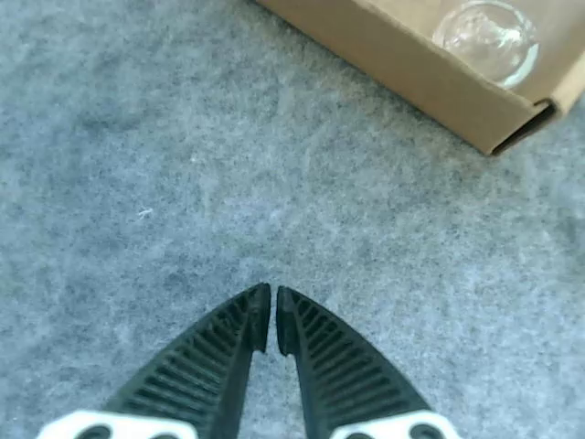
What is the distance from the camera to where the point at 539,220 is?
141 mm

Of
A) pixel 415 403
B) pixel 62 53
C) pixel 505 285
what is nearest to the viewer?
pixel 415 403

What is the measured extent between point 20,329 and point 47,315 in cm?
1.1

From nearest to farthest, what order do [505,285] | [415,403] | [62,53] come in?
[415,403] → [505,285] → [62,53]

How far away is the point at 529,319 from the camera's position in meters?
0.136

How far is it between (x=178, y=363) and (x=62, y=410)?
0.078 meters

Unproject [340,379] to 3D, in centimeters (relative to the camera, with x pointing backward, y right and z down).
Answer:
(-9.1, 0.8, 3.5)

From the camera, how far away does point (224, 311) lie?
4.39 inches

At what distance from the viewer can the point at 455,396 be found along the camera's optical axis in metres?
0.133

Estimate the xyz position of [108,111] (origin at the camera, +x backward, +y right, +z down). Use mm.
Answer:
(-160, -75, -42)

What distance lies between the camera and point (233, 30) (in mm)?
162

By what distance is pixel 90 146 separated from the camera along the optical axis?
158 millimetres

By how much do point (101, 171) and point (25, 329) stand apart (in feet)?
0.204

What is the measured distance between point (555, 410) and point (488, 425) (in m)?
0.022

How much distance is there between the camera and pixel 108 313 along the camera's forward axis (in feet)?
0.479

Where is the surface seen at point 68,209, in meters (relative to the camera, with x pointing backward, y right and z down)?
(-0.154, -0.088, -0.004)

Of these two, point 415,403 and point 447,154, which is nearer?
point 415,403

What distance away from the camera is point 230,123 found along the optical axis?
0.156 metres

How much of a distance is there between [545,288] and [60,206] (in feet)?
0.571

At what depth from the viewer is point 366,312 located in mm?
140

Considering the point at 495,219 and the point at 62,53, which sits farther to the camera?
the point at 62,53

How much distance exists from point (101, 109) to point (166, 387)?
4.66 inches

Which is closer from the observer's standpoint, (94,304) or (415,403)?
(415,403)
